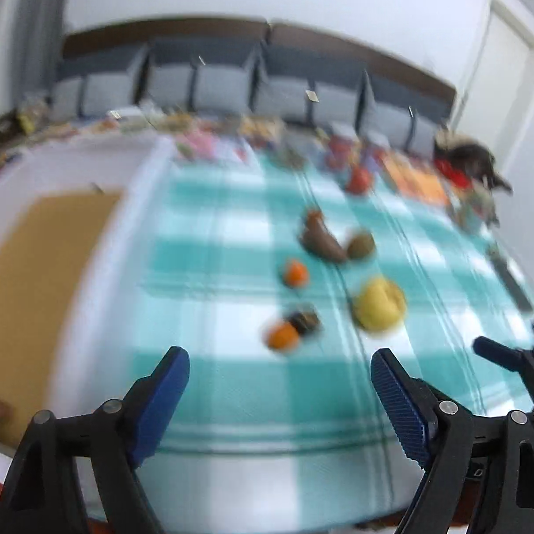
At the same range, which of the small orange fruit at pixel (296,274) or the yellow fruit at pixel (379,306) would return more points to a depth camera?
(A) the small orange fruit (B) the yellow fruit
B
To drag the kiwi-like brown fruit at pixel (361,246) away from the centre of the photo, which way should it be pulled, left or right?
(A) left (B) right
B
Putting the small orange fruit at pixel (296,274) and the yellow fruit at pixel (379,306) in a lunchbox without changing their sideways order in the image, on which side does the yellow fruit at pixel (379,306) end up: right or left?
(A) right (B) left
A
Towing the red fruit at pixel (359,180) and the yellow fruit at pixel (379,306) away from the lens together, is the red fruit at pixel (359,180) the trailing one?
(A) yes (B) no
B
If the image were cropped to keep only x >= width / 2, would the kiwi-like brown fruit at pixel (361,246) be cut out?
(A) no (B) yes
A
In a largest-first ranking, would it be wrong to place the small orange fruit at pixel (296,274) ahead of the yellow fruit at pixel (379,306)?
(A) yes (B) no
A
